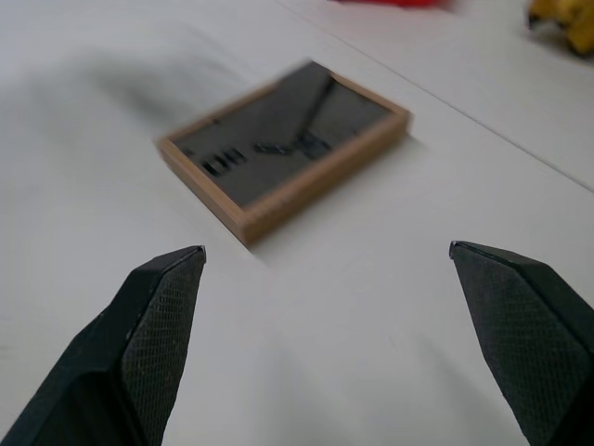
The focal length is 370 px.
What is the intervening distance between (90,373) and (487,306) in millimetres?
83

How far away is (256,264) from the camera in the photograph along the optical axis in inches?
8.63

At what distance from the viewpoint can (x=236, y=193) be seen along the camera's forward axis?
0.739 feet

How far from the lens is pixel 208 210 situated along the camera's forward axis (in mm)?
252

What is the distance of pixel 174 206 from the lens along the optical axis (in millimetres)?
257

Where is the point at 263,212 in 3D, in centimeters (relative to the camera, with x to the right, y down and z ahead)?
(-1.7, -0.6, 21.5)

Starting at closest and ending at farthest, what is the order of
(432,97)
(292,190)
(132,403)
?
(132,403), (292,190), (432,97)

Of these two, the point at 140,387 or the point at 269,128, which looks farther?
the point at 269,128

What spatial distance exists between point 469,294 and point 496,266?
0.016m

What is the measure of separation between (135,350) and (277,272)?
6.04 inches

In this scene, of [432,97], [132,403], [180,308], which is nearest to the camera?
[132,403]

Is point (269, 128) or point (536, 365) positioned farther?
point (269, 128)

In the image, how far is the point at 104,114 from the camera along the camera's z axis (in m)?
0.325

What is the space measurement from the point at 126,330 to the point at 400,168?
23.6cm

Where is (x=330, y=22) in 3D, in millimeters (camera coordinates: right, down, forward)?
(46, -235, 428)

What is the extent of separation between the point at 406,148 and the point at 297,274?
13.8 cm

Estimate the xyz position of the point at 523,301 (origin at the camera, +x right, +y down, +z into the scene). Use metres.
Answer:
(0.046, 0.016, 0.072)

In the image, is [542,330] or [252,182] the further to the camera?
[252,182]

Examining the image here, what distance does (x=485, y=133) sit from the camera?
286mm

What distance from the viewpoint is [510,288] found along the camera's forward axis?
0.077 metres

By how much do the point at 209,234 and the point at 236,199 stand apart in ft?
0.110

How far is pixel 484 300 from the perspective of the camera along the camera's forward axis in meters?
0.087

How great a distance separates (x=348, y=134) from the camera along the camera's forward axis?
0.257 meters
